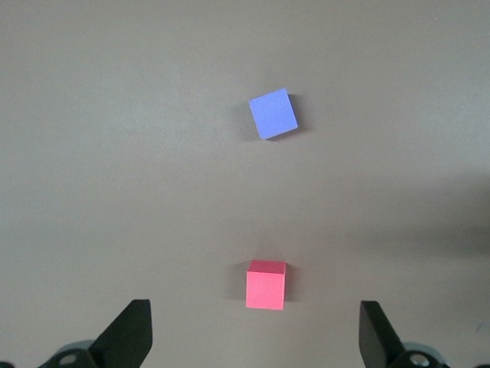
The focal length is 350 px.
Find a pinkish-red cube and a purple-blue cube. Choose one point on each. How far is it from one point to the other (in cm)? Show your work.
Pinkish-red cube: at (265, 287), depth ≈ 57.5 cm
Purple-blue cube: at (273, 113), depth ≈ 53.9 cm
Offset across the image ≈ 27.4 cm
Depth offset = 57.5 − 53.9 = 3.6 cm
Straight-line distance = √(offset across the image² + depth offset²) = √(27.4² + 3.6²) = 27.6 cm
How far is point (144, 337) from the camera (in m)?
0.14
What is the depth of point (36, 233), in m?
0.64
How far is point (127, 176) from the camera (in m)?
0.62
